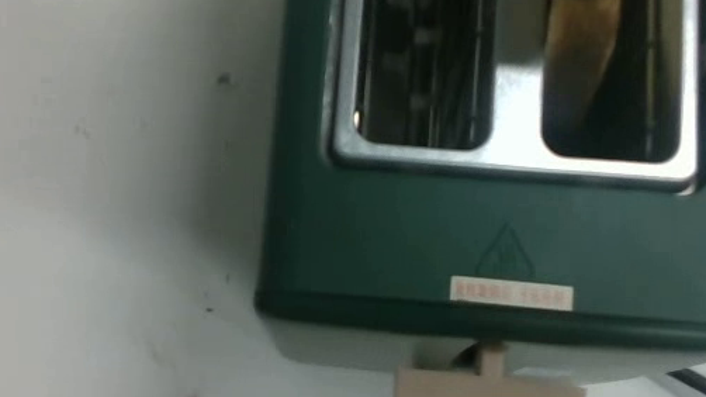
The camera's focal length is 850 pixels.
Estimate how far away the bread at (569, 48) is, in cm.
23.2
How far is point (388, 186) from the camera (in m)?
0.224
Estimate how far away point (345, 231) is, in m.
0.222
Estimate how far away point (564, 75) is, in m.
0.237
